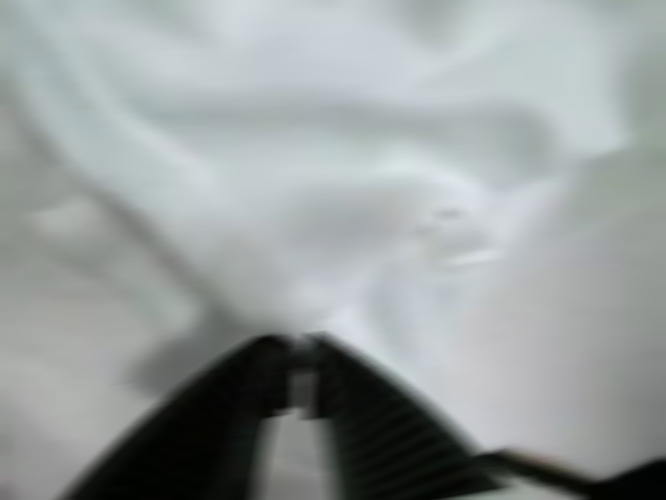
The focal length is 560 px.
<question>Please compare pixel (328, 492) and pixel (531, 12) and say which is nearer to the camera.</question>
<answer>pixel (531, 12)</answer>
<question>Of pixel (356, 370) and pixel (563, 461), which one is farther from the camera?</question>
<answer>pixel (563, 461)</answer>
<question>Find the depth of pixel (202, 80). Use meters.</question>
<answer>about 0.131 m</answer>
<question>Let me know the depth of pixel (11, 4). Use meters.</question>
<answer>about 0.123 m</answer>
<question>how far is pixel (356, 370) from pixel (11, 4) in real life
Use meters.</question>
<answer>about 0.111 m</answer>
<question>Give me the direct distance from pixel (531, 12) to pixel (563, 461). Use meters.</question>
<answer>about 0.171 m</answer>
